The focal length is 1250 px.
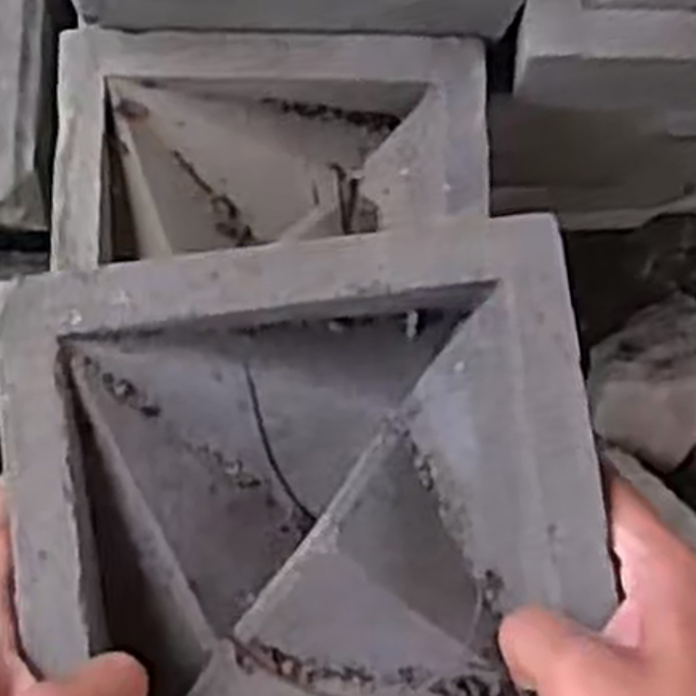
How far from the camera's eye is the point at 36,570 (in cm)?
42.1

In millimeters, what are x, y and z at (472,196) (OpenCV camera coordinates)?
(58, -71, 581)

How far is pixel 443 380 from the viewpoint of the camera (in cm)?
46.4

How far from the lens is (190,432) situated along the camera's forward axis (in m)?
0.47

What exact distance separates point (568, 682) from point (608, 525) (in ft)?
0.20

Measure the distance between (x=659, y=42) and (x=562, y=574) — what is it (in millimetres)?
243

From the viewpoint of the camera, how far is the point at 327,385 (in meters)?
0.47

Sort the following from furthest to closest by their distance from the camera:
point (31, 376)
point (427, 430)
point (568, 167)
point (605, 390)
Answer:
1. point (605, 390)
2. point (568, 167)
3. point (427, 430)
4. point (31, 376)

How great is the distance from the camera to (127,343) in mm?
443

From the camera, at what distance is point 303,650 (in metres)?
0.46

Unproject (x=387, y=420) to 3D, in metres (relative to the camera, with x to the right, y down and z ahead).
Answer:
(0.015, 0.027, 0.474)

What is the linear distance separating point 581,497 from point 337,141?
263 mm

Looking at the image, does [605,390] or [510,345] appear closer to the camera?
[510,345]

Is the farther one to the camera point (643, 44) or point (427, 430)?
point (643, 44)

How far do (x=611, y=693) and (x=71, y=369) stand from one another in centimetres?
20.6

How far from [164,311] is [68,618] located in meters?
0.10

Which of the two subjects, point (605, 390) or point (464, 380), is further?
point (605, 390)

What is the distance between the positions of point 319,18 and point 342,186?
83 mm

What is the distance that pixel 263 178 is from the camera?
0.61 meters

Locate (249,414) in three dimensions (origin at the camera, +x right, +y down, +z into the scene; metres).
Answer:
(-0.036, 0.024, 0.463)

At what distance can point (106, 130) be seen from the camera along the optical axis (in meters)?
0.58

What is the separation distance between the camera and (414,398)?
473mm

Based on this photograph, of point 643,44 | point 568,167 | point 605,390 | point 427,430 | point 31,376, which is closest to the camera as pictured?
point 31,376
